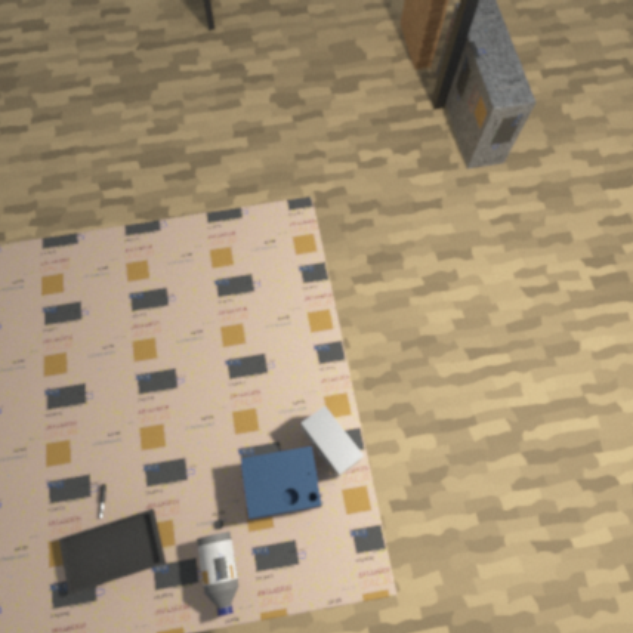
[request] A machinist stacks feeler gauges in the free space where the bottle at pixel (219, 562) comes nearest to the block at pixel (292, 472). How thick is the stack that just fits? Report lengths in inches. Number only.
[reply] 1.7
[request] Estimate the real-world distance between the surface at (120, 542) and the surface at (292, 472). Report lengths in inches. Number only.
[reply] 14.3
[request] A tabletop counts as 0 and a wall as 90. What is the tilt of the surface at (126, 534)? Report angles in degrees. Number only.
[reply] 0
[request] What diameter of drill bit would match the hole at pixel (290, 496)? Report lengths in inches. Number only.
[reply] 1.3
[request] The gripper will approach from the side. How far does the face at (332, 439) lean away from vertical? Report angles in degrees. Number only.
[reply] 90
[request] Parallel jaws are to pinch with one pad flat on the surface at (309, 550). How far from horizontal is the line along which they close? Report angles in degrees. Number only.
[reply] 90
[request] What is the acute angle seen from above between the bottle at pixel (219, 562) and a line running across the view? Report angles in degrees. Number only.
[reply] 78
